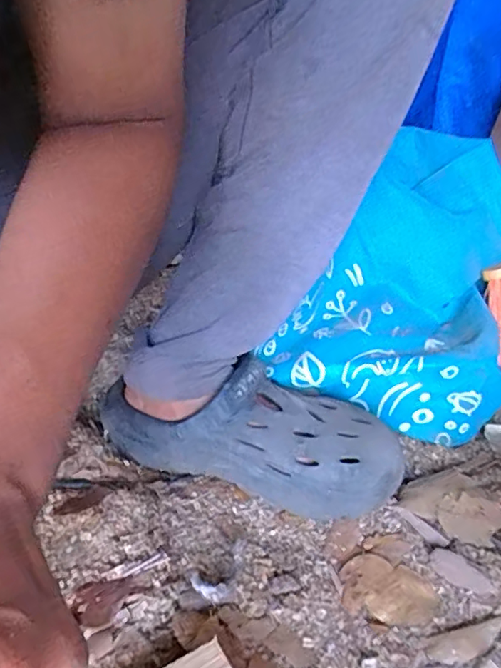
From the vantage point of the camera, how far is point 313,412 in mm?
446

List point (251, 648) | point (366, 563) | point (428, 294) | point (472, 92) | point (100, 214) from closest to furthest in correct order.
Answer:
point (100, 214)
point (251, 648)
point (366, 563)
point (428, 294)
point (472, 92)

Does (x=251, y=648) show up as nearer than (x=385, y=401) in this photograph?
Yes

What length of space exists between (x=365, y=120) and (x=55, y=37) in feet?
0.678

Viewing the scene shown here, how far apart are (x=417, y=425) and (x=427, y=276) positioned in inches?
7.20

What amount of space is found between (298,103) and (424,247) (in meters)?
0.300

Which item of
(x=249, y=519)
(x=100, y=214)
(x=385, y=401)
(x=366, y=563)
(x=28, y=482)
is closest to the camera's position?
(x=28, y=482)

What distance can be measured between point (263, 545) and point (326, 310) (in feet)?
0.852

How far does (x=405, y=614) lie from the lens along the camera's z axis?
338 mm

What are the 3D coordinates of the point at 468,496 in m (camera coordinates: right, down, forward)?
(0.187, 0.140, 0.420)

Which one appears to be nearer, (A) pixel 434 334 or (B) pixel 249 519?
(B) pixel 249 519

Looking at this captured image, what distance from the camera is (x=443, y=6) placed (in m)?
0.367

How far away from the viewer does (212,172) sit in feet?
1.327

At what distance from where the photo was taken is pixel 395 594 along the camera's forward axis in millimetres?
347

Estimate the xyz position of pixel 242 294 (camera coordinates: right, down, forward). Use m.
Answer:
(-0.005, -0.030, 0.420)

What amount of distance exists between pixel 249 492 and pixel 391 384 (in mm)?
173

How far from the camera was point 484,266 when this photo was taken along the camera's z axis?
0.597 meters

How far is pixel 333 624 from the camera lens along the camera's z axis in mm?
333

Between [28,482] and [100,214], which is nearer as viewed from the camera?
[28,482]

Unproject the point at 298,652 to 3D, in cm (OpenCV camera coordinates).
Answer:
(3.1, 20.6, 31.5)

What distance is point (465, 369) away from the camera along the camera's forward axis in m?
0.472

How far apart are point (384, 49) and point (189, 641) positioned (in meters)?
0.396

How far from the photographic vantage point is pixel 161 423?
0.447 metres
